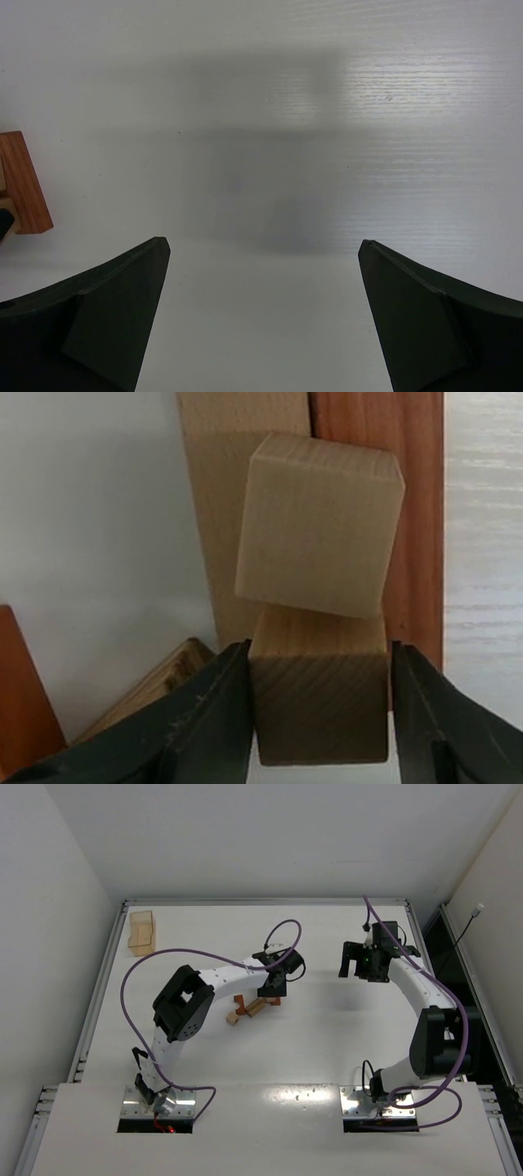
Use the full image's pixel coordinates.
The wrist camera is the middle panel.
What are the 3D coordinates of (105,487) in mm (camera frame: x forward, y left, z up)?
(165, 40, 26)

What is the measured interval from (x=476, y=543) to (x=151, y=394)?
0.091 m

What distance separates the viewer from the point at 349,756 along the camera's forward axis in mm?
133

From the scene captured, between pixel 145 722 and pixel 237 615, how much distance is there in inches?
2.53

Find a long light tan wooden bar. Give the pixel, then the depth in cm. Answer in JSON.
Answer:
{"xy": [226, 409], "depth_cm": 14.1}

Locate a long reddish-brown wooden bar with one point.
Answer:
(413,487)

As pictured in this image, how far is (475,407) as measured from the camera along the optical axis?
144 millimetres

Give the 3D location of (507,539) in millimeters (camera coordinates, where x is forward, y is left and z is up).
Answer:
(155, -66, 13)

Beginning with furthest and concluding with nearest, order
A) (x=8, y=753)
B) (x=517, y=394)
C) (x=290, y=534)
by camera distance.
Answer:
(x=8, y=753)
(x=517, y=394)
(x=290, y=534)

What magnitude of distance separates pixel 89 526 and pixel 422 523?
0.290 ft

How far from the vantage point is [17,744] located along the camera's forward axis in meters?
0.177

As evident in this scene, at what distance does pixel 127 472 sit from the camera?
0.534ft

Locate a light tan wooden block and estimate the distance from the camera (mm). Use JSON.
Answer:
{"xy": [319, 713], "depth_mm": 130}

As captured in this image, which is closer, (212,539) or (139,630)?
(212,539)

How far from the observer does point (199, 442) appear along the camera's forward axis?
14.5 cm

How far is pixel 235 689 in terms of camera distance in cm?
12.5

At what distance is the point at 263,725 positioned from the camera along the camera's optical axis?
13.4 cm

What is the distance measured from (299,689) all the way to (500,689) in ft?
0.252

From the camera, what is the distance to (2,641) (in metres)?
0.177

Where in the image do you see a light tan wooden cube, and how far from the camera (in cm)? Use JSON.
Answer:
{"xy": [319, 526], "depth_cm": 11.3}

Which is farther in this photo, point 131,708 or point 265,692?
point 131,708
